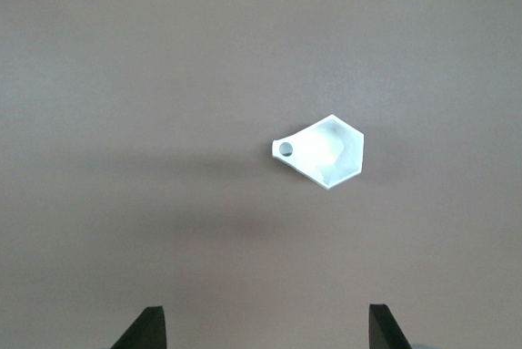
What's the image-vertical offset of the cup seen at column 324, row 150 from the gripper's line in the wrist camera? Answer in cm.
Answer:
6.8 cm up.
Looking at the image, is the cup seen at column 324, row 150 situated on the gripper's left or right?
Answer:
Right.
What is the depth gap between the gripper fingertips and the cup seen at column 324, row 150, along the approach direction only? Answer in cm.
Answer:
34.2 cm.
